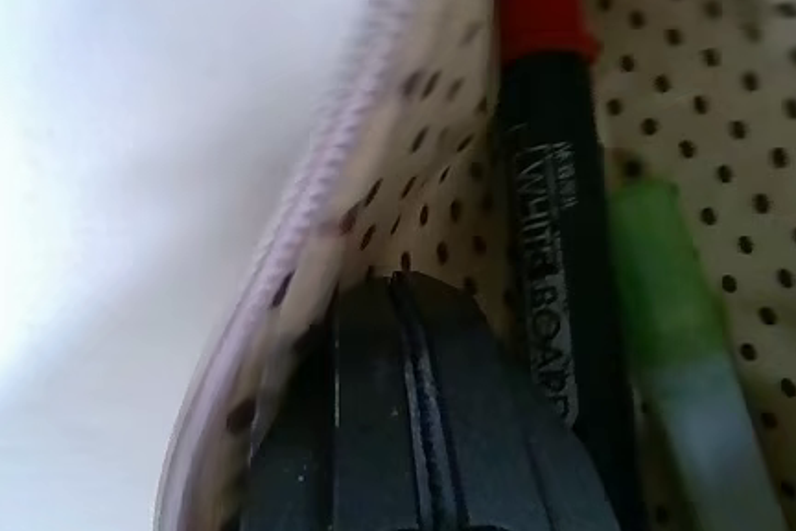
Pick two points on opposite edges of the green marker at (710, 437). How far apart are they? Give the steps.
Actual span ≈ 1.3 cm
Edges: (669, 450), (750, 425)
Apparent span = √((750 − 669)² + (450 − 425)²) = 85 px
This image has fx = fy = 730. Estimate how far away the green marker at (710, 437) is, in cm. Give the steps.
Depth = focal length × actual span / apparent span = 730 × 1.3 / 85 = 11.2 cm
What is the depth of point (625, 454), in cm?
10.6
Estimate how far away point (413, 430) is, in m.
0.06
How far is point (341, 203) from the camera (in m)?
0.07
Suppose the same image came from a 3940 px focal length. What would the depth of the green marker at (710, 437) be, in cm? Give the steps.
Depth = focal length × actual span / apparent span = 3940 × 1.3 / 85 = 60.3 cm
